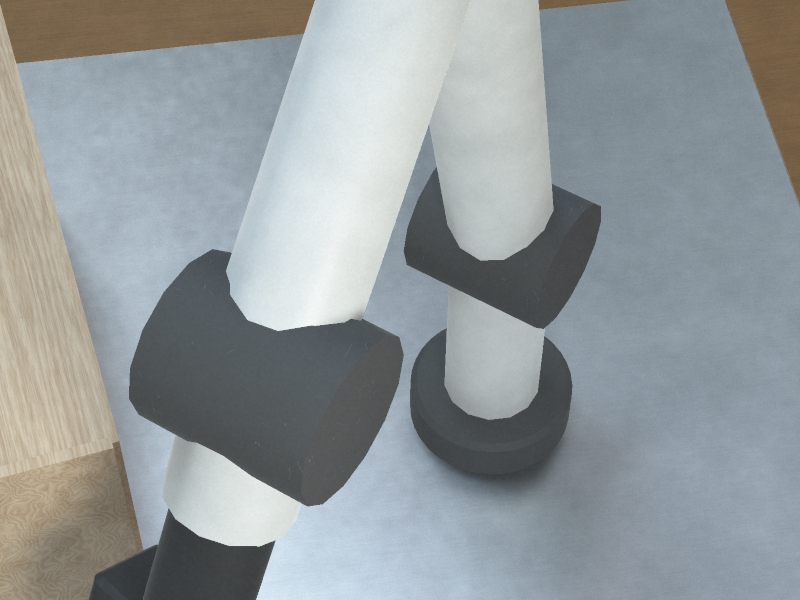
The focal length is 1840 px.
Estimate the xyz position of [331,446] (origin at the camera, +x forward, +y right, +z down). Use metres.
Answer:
(0.756, -0.028, 0.060)

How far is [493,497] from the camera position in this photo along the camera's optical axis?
117.7 cm

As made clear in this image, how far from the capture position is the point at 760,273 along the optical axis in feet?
4.220

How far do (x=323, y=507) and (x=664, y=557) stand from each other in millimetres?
218

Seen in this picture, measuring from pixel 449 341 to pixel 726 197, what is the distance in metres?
0.296

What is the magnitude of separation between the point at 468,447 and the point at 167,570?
1.228 ft

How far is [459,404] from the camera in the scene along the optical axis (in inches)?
46.21

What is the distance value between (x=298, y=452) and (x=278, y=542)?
1.421 ft

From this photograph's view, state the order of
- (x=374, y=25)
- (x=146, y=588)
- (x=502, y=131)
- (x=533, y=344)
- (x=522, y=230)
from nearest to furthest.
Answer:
(x=374, y=25) < (x=146, y=588) < (x=502, y=131) < (x=522, y=230) < (x=533, y=344)

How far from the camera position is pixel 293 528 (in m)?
1.163

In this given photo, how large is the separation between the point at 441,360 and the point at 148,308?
0.214 meters

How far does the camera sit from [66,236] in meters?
1.303

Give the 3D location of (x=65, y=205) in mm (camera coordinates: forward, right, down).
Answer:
(1320, -241, -68)

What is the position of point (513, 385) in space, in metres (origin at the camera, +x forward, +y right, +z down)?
(1.143, 0.071, 0.053)

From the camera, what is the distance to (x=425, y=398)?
1.180 m

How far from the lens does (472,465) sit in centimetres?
117.7

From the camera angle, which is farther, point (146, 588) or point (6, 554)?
point (6, 554)

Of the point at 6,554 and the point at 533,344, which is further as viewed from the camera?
the point at 533,344

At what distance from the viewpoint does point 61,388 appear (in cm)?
90.0

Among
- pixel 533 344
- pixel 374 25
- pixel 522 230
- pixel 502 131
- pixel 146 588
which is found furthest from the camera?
pixel 533 344

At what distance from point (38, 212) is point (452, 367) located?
0.995ft

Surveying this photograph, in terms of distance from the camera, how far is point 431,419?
1.172 m
